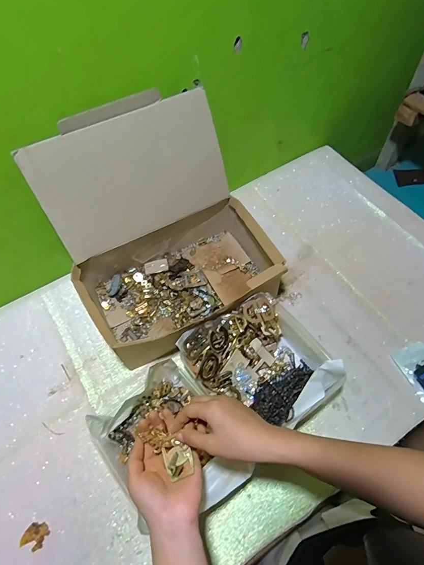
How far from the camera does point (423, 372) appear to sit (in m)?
0.545

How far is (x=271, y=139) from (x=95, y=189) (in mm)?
427

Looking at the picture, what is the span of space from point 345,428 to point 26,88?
0.676 metres

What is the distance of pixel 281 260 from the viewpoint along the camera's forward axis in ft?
1.852

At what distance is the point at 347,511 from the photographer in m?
0.394

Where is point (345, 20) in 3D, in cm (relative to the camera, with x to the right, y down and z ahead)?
(26.1, -51.3, 66.5)

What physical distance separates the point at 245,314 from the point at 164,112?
0.352 m

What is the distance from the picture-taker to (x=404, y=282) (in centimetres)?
64.0

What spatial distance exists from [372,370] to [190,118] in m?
0.524

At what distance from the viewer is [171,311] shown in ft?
2.052

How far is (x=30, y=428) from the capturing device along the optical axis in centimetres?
53.9

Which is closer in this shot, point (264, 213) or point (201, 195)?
point (201, 195)

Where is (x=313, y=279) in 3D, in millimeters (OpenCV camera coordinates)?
(204, -6, 661)

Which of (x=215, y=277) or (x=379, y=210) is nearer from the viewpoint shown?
(x=215, y=277)

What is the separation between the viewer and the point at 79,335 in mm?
628

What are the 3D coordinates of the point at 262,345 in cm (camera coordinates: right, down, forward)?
(8.8, 10.9, 56.3)

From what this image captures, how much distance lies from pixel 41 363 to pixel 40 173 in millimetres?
330

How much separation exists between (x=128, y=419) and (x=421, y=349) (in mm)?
507

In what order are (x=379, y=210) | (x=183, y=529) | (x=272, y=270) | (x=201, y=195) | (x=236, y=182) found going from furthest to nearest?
(x=236, y=182) > (x=379, y=210) > (x=201, y=195) > (x=272, y=270) > (x=183, y=529)

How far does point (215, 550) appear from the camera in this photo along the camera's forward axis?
440mm

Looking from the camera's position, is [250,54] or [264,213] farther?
[264,213]

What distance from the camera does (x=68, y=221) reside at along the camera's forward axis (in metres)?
0.550

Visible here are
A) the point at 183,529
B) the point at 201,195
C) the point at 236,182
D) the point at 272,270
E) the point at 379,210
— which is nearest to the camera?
the point at 183,529
